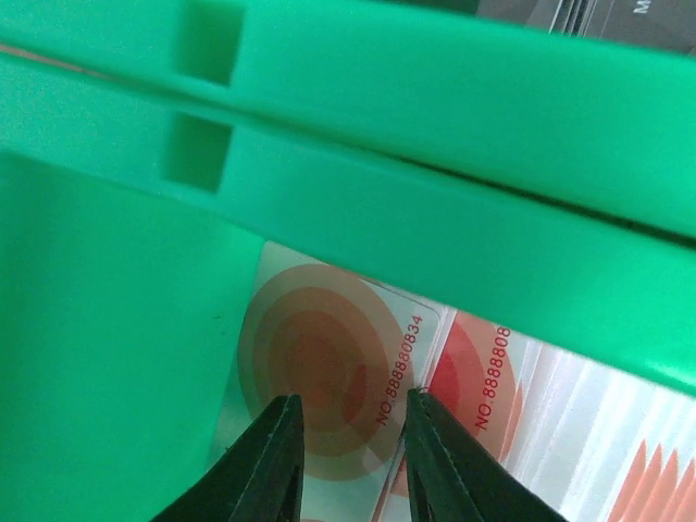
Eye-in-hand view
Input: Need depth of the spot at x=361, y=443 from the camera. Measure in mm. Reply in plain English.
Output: In camera coordinates, the spot at x=361, y=443 has a depth of 102 mm.
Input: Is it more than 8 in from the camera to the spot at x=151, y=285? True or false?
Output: false
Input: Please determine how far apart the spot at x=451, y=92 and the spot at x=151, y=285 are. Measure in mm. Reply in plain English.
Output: The straight-line distance between the spot at x=451, y=92 and the spot at x=151, y=285 is 69 mm.
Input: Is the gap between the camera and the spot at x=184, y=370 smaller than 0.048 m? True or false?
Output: false
